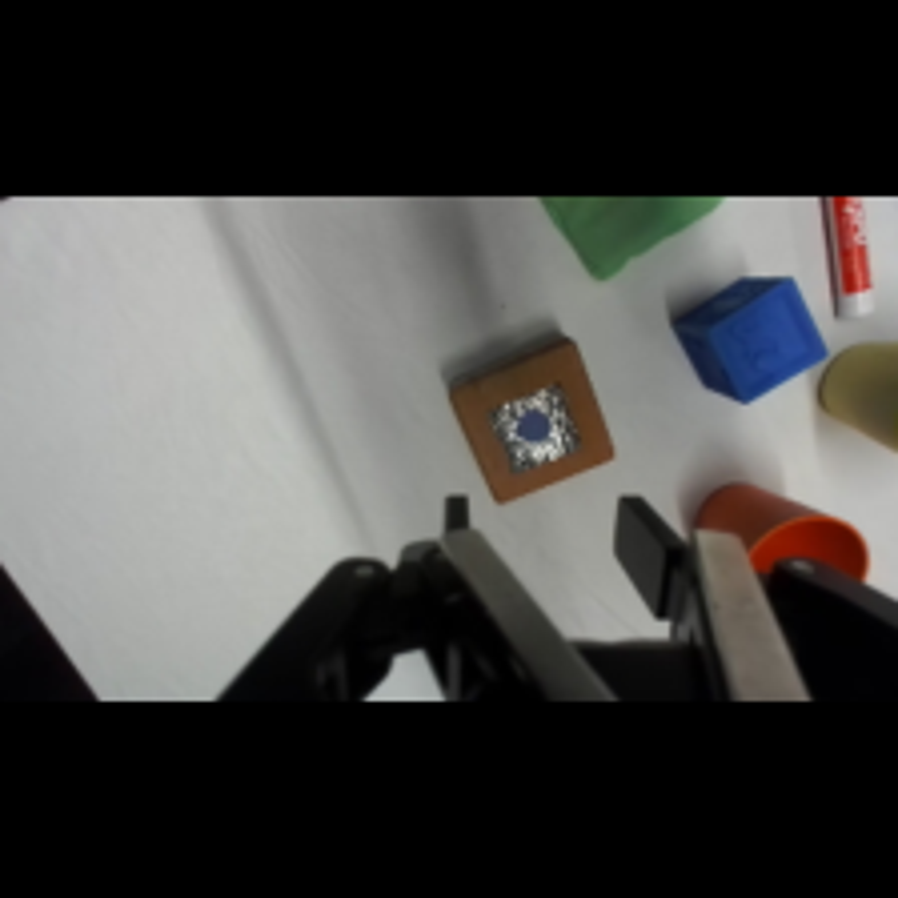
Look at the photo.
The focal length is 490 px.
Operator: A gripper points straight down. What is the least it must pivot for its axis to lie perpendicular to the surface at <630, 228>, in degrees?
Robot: 2 deg
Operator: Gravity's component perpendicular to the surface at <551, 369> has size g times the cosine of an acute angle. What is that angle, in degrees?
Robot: 1 deg
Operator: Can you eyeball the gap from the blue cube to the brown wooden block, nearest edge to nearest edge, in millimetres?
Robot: 70 millimeters
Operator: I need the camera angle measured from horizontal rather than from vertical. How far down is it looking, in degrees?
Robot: 74 deg
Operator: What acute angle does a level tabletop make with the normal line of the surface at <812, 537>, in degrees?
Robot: 13 deg
